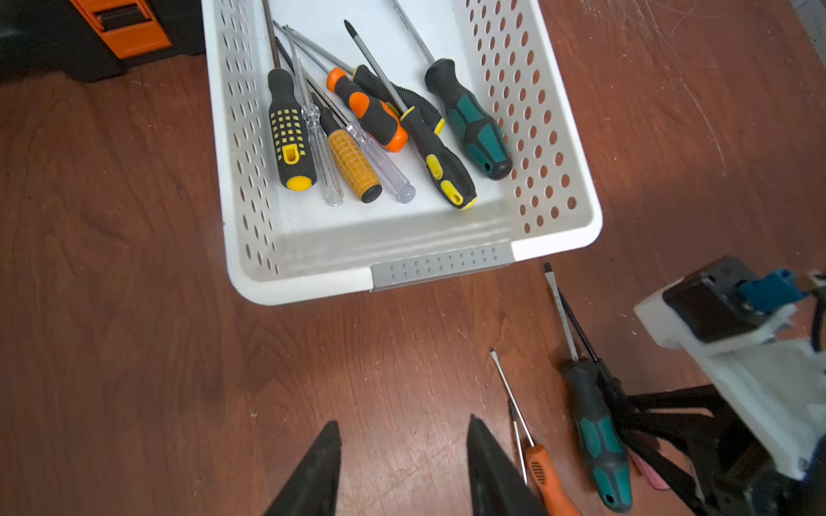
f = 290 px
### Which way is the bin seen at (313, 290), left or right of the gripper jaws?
left

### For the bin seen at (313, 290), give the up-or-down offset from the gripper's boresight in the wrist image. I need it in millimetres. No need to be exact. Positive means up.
+14

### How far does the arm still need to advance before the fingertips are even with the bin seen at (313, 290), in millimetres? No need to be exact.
58

